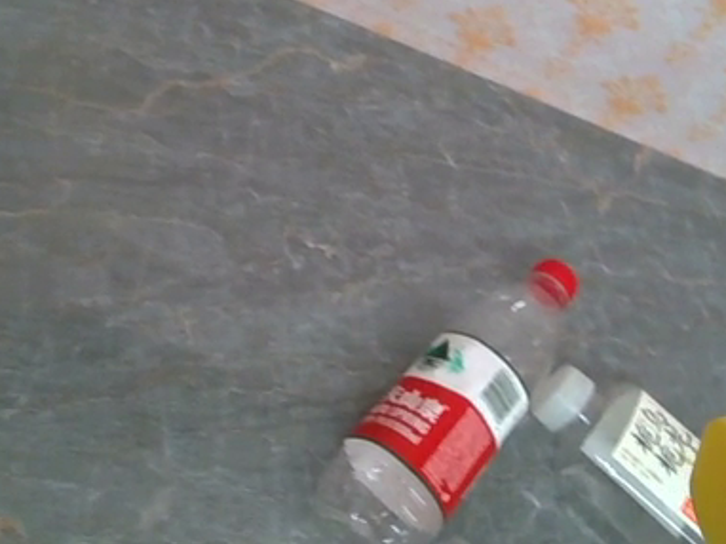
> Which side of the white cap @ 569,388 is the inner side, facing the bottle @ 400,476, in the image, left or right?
left
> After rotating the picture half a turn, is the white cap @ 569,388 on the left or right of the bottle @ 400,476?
left
